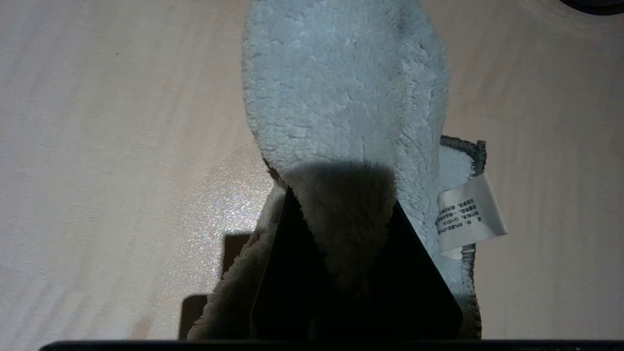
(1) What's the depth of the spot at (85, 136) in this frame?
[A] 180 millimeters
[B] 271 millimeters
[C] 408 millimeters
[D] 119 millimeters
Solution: D
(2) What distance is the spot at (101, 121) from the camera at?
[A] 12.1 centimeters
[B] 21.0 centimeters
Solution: A
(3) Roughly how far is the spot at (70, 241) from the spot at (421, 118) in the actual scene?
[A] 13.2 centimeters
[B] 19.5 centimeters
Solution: A
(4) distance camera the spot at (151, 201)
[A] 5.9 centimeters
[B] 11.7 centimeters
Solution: B
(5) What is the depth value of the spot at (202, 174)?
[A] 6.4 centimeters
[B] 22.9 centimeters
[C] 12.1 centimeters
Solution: C
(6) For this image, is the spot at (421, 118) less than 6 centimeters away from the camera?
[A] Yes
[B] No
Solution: B
